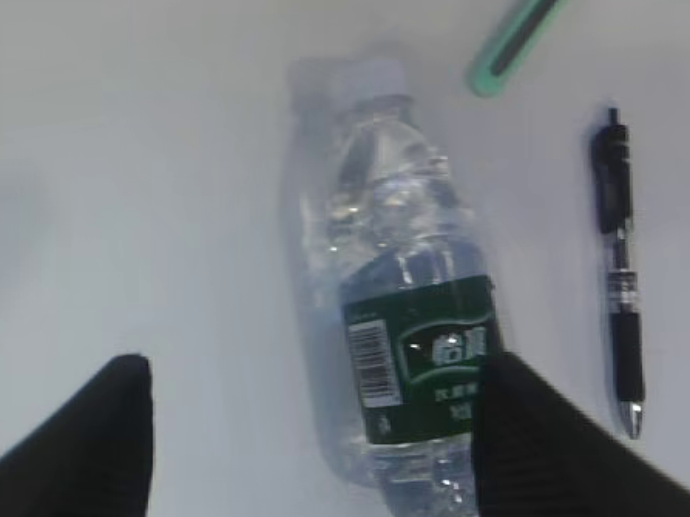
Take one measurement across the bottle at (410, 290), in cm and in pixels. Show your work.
Actual size ≈ 5.6 cm
Edges: (341, 303), (487, 276)
Size in pixels = √((487 - 341)² + (303 - 276)²) = 148 px
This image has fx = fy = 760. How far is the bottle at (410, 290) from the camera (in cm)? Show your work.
Distance = focal length × actual size / size in pixels = 760 × 5.6 / 148 = 28.8 cm
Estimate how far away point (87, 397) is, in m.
0.102
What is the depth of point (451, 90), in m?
0.351
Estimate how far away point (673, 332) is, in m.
0.341
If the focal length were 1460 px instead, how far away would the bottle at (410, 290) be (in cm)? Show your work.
Distance = focal length × actual size / size in pixels = 1460 × 5.6 / 148 = 55.2 cm
